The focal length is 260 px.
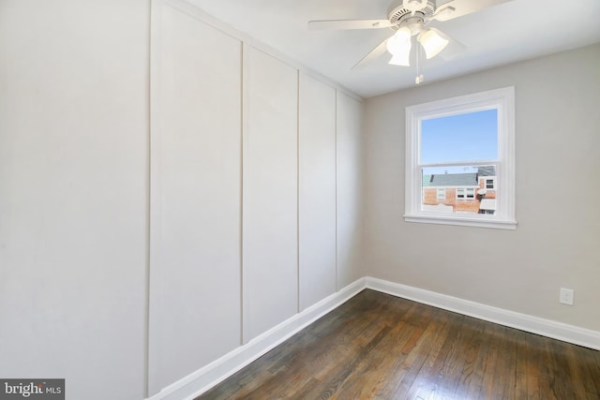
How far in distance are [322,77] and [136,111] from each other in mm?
1853

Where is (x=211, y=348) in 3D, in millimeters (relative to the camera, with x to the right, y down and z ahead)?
(-601, 1011, 1740)

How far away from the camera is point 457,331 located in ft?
7.72

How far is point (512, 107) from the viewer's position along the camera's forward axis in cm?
240

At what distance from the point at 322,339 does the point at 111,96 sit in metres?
2.31

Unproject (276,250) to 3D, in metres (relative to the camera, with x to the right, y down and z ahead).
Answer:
(-0.20, 0.43, 2.19)

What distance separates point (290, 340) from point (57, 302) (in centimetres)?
166

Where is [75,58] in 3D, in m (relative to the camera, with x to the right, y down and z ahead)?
(-1.06, -0.67, 1.21)

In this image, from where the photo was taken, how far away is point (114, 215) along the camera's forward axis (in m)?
1.32

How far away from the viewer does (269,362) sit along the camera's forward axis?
1948 mm

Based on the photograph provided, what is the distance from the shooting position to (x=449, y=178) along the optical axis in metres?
2.83

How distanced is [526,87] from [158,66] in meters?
3.01

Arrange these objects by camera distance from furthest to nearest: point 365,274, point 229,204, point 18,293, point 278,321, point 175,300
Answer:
point 365,274, point 278,321, point 229,204, point 175,300, point 18,293

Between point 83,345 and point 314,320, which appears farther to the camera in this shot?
point 314,320

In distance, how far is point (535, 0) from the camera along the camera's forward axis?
157 cm

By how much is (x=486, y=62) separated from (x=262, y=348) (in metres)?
3.19

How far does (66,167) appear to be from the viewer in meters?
1.18

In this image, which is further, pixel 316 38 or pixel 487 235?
pixel 487 235

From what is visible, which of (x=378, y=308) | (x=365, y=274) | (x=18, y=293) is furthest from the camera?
(x=365, y=274)

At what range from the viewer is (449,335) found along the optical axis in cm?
228

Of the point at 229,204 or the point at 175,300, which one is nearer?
the point at 175,300

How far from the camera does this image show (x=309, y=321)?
2516 millimetres

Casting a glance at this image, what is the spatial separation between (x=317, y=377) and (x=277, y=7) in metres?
2.50
